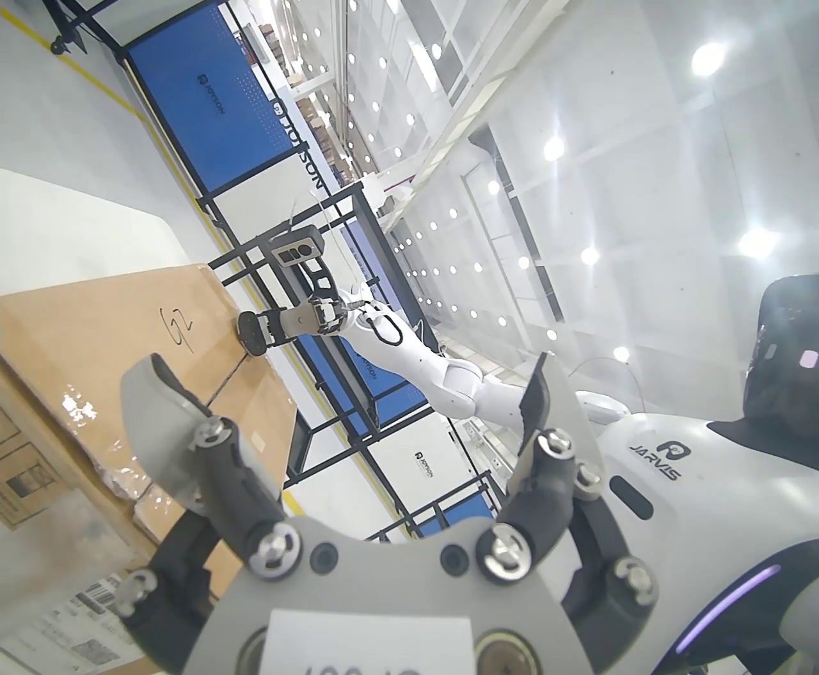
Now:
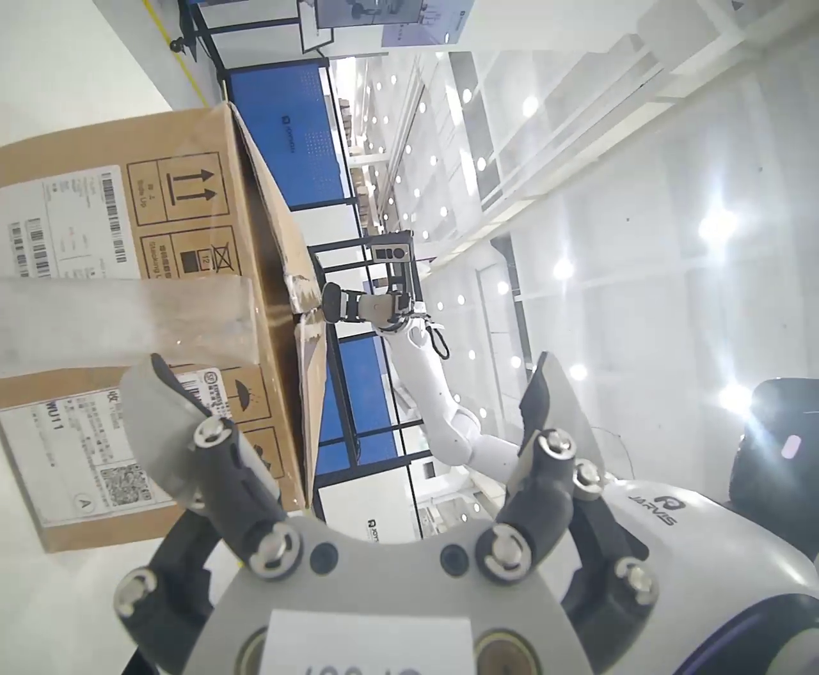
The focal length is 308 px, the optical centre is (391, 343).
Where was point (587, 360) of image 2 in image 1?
[597, 240]
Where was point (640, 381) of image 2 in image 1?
[657, 250]
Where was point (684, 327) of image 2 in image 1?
[695, 180]
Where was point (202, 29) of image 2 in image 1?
[80, 14]
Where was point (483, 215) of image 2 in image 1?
[453, 111]
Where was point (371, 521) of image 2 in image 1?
[418, 454]
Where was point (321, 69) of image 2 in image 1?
[221, 4]
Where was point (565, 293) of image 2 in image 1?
[559, 176]
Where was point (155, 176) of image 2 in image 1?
out of view
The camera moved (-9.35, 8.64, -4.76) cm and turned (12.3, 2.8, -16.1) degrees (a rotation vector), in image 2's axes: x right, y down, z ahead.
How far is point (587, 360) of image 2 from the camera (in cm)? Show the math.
Same point in image 1: (597, 240)
Lens distortion: small
Corrected for the turn = (597, 240) rotated by (-12.3, -2.8, 16.1) degrees = (581, 365)
Shift in x = 581 - 587 = -6 px, too small to triangulate
Depth by eye: about 485.4 cm
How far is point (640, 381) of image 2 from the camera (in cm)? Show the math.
Same point in image 1: (657, 250)
Lens distortion: too large to triangulate
Depth by eye: about 429.2 cm
